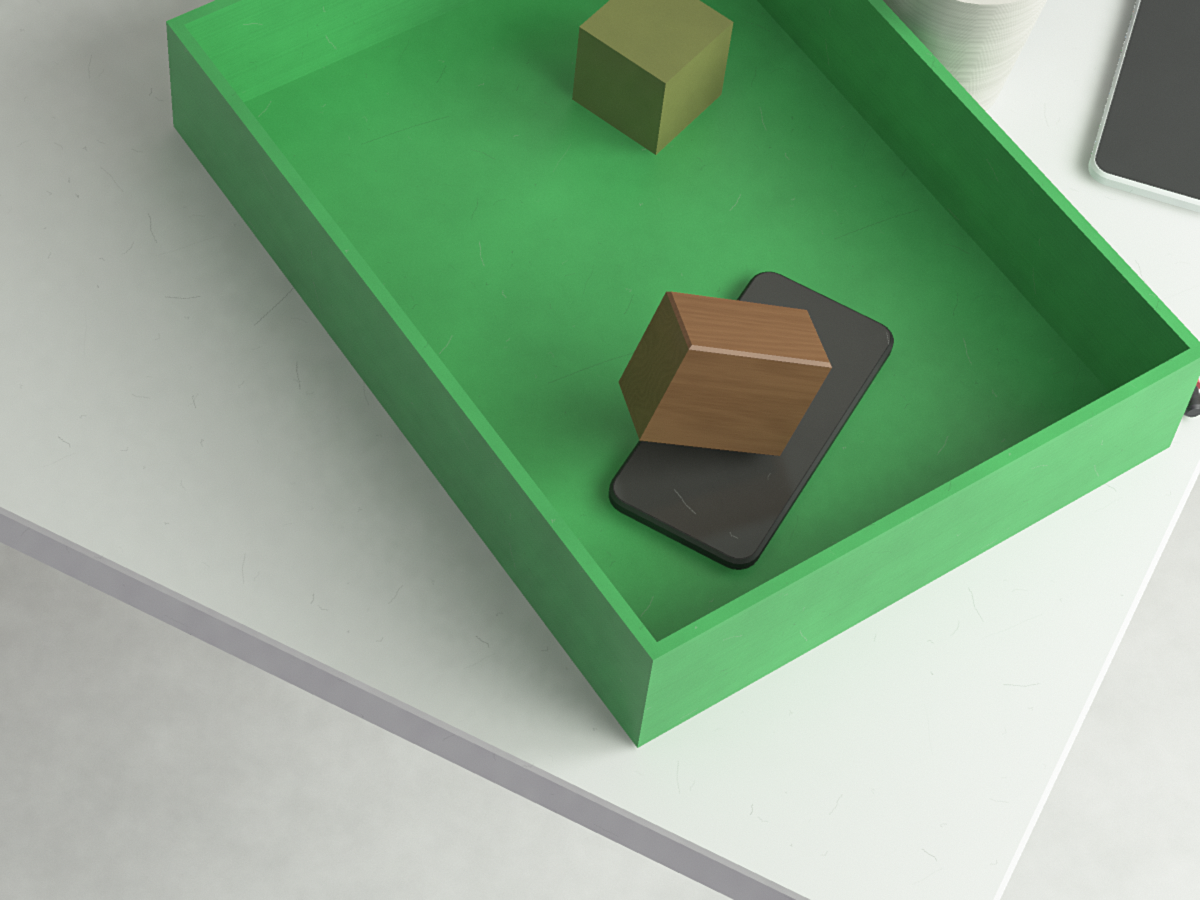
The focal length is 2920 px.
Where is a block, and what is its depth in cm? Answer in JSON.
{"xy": [723, 374], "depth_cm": 126.6}
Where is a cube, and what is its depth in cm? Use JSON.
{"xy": [651, 66], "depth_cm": 138.8}
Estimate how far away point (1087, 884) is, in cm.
198.2
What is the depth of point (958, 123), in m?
1.38
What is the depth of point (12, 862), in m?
1.93
